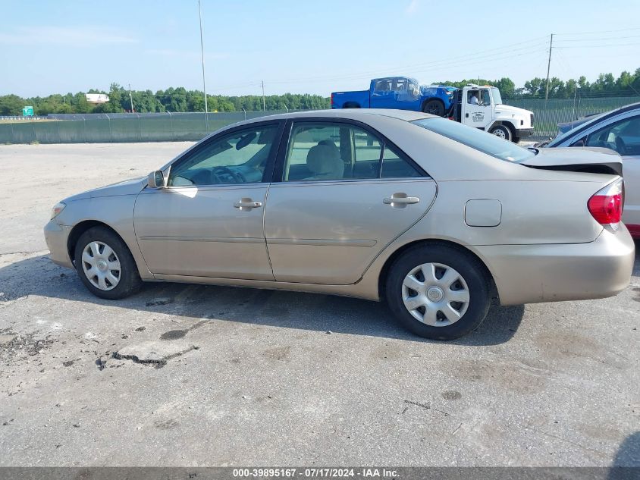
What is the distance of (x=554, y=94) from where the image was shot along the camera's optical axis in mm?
59643

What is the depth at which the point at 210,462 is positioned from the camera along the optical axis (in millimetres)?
2638

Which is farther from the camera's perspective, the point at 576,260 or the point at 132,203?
the point at 132,203

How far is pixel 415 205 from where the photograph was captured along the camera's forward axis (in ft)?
12.0

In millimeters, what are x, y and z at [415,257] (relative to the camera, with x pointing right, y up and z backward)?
(660, -121, -3719)

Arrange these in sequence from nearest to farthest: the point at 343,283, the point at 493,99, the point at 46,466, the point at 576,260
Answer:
1. the point at 46,466
2. the point at 576,260
3. the point at 343,283
4. the point at 493,99

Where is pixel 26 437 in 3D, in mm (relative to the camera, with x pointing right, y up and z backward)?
(-1598, -1076, -2913)

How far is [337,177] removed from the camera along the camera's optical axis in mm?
4004

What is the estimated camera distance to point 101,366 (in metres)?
3.70

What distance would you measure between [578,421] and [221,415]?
6.36 ft

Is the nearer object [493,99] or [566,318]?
[566,318]

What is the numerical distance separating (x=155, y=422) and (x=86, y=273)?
2458 millimetres

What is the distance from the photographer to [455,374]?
3.38 metres

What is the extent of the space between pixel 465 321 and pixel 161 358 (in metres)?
2.14

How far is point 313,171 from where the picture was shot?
4.11 m

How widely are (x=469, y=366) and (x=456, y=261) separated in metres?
0.69

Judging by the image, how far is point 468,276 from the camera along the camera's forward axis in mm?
3618

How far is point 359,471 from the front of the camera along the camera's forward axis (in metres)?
2.53

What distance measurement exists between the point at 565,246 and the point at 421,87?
2302 cm

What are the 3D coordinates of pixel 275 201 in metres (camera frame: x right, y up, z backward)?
(-0.34, 0.29, -4.08)

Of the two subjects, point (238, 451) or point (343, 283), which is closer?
point (238, 451)

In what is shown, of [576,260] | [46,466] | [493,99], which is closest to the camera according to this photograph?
[46,466]

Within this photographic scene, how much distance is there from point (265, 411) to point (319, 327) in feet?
3.94
